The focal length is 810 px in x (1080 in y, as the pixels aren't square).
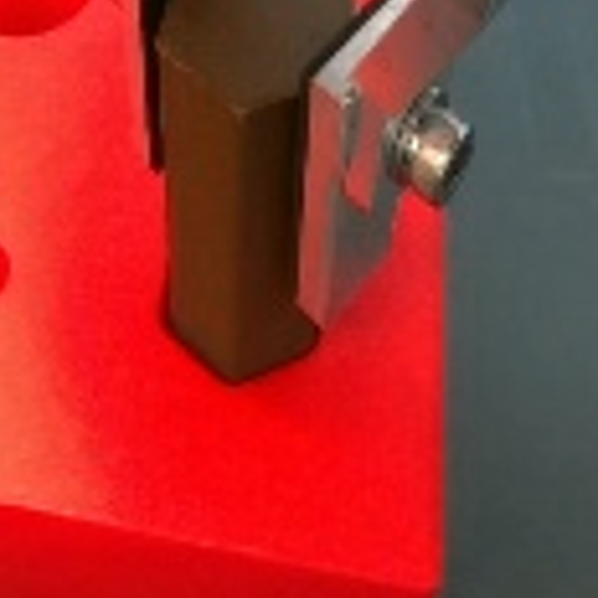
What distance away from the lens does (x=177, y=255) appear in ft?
0.52

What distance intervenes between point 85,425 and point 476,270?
127mm

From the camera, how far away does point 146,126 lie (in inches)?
6.16

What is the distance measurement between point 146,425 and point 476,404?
0.10 m

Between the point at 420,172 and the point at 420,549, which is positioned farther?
the point at 420,549

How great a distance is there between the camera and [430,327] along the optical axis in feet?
0.57

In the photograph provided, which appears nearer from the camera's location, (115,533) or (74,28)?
(115,533)

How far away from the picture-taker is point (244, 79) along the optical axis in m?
0.13

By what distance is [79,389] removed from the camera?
16.1cm

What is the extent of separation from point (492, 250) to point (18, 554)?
151 mm

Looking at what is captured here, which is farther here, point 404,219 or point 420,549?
point 404,219

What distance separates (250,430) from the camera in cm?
16.2

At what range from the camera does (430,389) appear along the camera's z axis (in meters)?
0.17

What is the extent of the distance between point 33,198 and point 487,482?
12.3 cm

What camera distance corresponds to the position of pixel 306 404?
0.17 meters

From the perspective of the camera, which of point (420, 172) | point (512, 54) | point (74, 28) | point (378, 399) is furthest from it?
point (512, 54)

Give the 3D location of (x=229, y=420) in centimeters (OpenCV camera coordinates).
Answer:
(-1.4, 1.9, 16.3)

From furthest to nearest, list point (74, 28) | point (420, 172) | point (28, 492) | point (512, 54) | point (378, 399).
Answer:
point (512, 54) → point (74, 28) → point (378, 399) → point (28, 492) → point (420, 172)

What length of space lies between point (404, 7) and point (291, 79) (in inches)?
0.75

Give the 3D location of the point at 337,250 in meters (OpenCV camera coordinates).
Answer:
(0.006, -0.006, 0.138)

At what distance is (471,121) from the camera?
268mm

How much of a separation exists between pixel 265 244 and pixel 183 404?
0.114 ft

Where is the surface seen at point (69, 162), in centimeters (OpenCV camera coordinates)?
(-5.4, -2.4, 18.6)
